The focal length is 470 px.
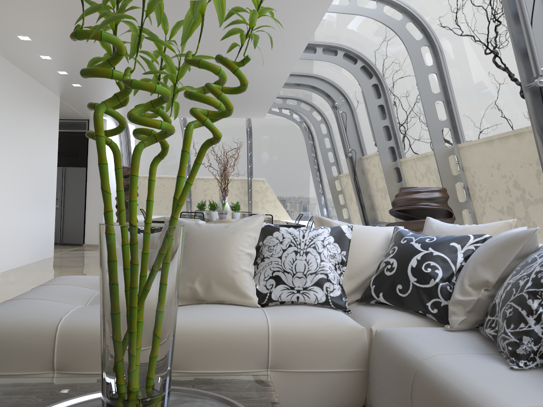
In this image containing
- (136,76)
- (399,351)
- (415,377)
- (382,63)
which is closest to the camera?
(415,377)

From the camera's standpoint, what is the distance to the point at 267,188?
1148 centimetres

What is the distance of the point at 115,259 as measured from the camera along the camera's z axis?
41.2 inches

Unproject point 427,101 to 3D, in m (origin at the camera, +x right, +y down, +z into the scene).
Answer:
(1.63, -1.07, 4.94)

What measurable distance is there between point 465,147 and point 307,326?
3.38 metres

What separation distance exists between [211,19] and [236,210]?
13.7ft

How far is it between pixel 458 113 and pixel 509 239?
128 inches

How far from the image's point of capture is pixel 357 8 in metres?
4.85

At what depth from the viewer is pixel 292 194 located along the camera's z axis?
11.5 meters

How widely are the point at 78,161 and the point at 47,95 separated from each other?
296 centimetres

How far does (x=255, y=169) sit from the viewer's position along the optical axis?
1146 centimetres

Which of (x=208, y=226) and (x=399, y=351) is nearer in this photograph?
(x=399, y=351)

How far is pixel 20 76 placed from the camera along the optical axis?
687 centimetres

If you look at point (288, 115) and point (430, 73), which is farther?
point (288, 115)

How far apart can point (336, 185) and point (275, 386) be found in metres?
7.96

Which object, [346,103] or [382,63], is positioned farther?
[346,103]

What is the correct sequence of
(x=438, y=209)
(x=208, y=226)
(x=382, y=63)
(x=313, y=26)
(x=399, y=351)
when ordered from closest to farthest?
(x=399, y=351), (x=208, y=226), (x=438, y=209), (x=313, y=26), (x=382, y=63)

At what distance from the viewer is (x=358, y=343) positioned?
7.09ft

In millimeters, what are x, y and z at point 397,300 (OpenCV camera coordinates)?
(645, 496, 2399)

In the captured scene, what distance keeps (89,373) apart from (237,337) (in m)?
0.64

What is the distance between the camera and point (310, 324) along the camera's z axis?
218 cm

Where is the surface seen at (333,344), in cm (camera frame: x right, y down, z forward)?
(28, 64, 214)

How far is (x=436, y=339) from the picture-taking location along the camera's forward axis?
6.19 ft
